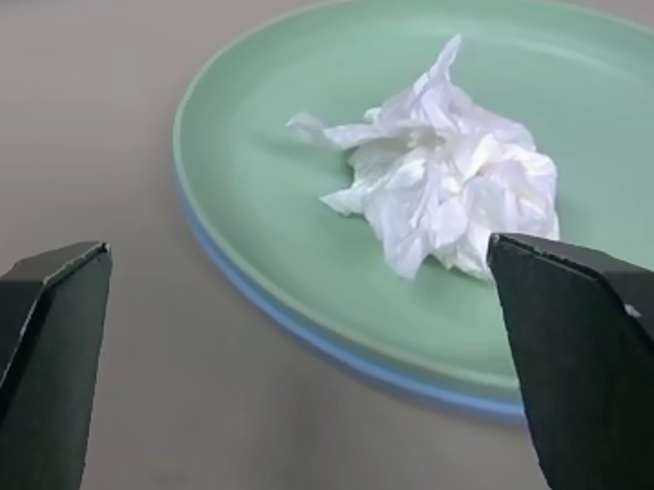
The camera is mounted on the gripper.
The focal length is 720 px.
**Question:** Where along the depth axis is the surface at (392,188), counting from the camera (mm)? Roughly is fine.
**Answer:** Its depth is about 209 millimeters.

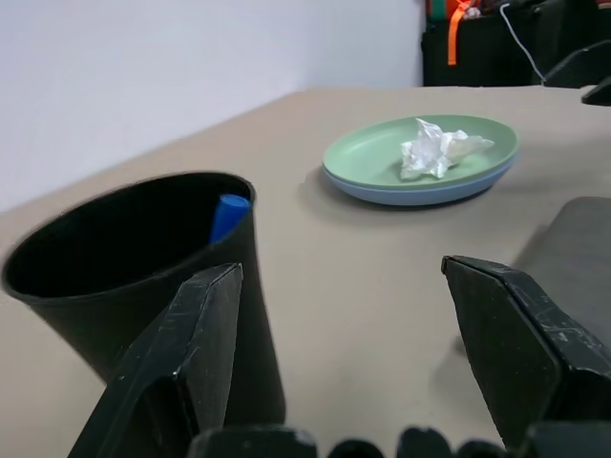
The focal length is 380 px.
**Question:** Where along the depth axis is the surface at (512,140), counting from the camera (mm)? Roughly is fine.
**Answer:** Its depth is about 353 millimeters.

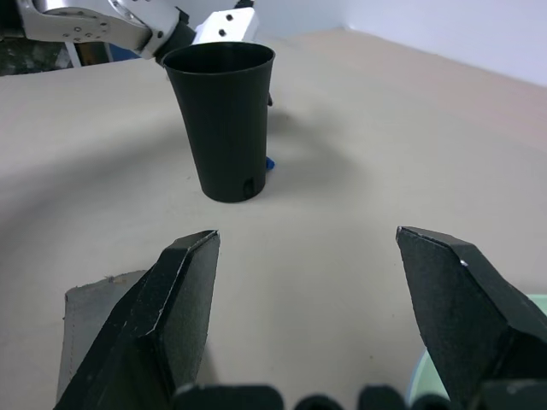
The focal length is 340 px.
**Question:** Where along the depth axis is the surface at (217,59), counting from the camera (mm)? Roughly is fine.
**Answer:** Its depth is about 288 millimeters.

